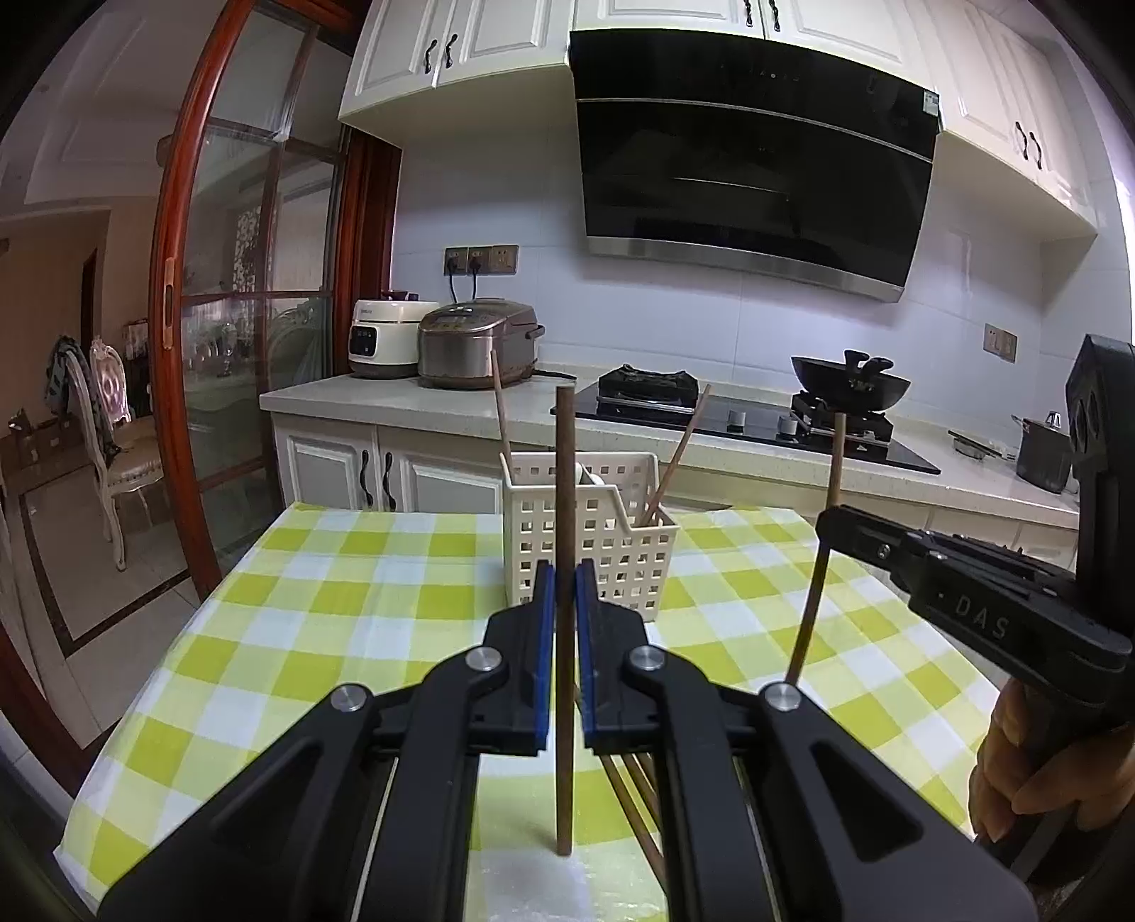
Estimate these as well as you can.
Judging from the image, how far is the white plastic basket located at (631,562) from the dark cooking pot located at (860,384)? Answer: approx 27.1 in
